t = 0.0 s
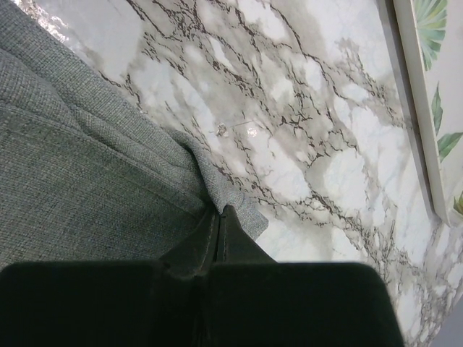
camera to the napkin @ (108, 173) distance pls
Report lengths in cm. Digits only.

11.4

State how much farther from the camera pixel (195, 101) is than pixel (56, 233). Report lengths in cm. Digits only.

3.7

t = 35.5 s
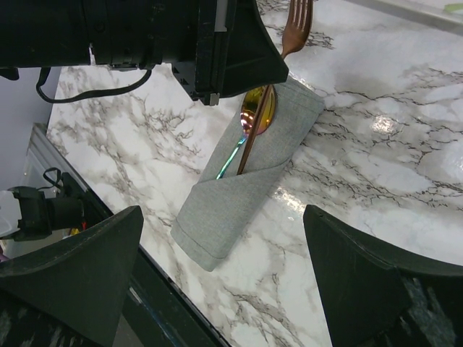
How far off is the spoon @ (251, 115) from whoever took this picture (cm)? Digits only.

31.0

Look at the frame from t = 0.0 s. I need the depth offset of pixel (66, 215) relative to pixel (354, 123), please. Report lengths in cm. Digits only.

-10.2

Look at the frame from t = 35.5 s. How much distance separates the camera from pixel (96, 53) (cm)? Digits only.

15.2

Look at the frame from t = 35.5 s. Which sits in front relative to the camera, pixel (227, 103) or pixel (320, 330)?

pixel (320, 330)

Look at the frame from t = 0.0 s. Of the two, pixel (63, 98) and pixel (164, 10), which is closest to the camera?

pixel (63, 98)

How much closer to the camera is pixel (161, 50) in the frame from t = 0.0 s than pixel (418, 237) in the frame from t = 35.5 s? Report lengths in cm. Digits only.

12.4

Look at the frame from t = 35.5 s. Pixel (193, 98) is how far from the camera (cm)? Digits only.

18.9

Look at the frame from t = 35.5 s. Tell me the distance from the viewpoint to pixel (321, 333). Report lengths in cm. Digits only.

30.4

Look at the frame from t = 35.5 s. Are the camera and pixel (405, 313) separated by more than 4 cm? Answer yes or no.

Yes.

